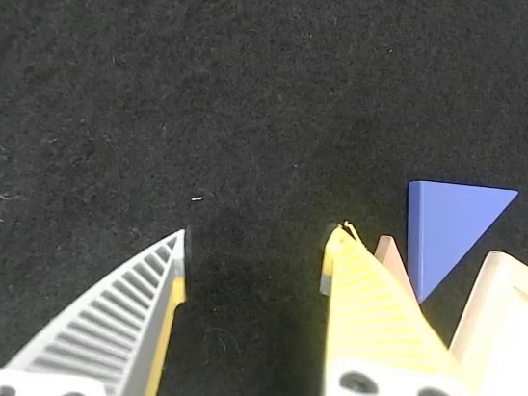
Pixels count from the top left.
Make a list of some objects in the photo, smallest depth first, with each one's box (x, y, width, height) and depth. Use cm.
1. light wooden block: [374, 235, 41, 65], 16.7 cm
2. blue triangular block: [408, 181, 109, 122], 17.2 cm

